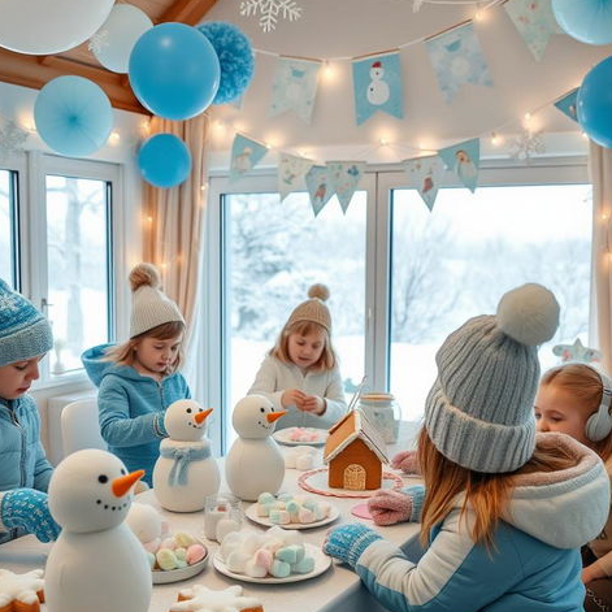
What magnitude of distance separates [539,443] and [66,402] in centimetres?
301

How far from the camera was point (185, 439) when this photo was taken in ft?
6.51

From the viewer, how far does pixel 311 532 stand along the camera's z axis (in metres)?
1.89

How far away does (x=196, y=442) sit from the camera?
1994 mm

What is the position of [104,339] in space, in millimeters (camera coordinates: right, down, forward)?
(-1126, 189, 4831)

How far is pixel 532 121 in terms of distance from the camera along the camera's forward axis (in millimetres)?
4171

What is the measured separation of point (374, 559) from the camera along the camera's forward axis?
1.61 m

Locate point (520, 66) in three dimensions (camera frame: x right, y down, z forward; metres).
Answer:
(1.01, -1.12, 4.16)

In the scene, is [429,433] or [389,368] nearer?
[429,433]

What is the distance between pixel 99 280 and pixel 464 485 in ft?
11.7

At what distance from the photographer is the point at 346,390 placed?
424cm

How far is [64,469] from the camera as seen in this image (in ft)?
4.38

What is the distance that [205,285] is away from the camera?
16.9 feet

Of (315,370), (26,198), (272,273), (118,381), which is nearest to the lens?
(118,381)

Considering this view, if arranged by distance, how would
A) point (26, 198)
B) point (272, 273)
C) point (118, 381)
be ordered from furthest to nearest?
point (272, 273)
point (26, 198)
point (118, 381)

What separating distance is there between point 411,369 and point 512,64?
1.62 m

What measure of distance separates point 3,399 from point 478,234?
9.92ft

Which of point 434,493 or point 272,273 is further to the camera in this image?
point 272,273

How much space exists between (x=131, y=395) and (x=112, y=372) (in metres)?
0.10

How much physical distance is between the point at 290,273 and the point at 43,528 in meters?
3.41

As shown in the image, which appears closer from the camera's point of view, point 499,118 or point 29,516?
point 29,516

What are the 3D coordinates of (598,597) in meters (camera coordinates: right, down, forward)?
(0.75, 0.75, 2.22)

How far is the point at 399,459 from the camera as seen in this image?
8.01 ft
